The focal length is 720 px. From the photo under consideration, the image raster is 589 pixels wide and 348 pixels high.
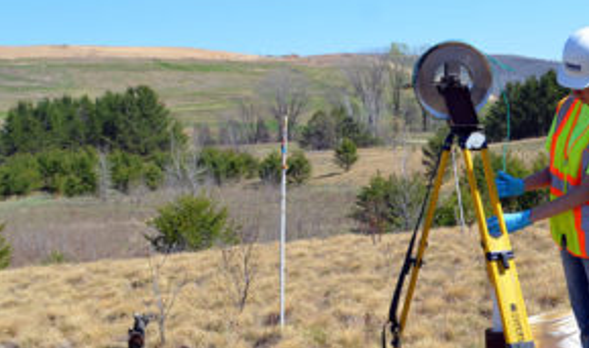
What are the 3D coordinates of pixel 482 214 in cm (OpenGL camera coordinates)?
(78, -17, -293)

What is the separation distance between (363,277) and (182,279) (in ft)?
7.54

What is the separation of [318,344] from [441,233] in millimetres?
5767

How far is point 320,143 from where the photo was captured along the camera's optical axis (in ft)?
179

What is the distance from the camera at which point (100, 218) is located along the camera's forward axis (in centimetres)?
3026

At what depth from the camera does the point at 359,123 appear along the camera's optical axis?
53598 mm

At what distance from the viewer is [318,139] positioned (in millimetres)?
54536

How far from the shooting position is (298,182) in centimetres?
3829

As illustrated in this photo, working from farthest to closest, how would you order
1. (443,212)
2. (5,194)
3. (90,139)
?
(90,139)
(5,194)
(443,212)

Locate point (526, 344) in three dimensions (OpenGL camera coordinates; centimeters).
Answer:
(96, -71, -289)

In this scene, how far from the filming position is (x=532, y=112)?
4152cm

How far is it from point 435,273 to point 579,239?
4799 mm

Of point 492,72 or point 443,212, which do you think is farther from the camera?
point 443,212

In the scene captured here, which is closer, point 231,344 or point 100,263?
point 231,344

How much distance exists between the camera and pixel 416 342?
5225 mm

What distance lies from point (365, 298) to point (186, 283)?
2635mm

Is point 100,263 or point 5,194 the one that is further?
point 5,194

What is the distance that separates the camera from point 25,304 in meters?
8.78

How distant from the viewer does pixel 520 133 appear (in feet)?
146

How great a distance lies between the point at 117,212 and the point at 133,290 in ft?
77.2

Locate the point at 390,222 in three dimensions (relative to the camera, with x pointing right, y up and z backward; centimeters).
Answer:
(261, -132, -1930)

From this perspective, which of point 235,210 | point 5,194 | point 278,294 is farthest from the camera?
point 5,194

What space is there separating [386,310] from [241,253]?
4027 millimetres
